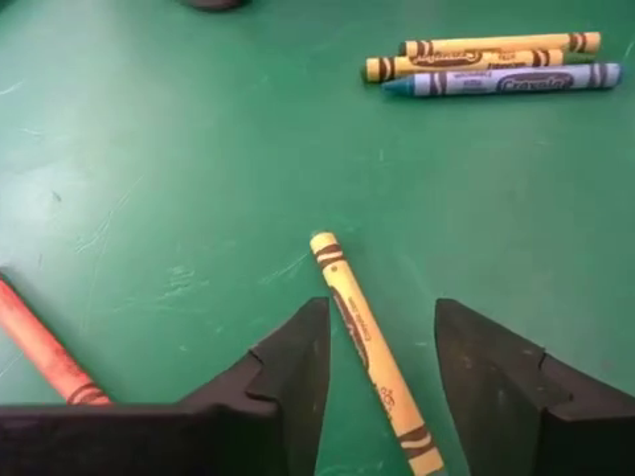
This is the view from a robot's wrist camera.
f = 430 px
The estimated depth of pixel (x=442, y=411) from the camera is 0.121 m.
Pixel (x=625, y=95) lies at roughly 0.158 m from the camera.
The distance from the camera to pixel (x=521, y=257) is 0.137 m.
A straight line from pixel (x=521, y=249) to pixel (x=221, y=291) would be 0.101 m long.
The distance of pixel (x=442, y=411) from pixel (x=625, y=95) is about 0.139 m.
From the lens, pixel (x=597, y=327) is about 0.125 m away.
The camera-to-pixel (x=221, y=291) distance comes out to 0.146 m.
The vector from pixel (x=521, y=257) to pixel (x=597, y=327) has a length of 0.030 m.
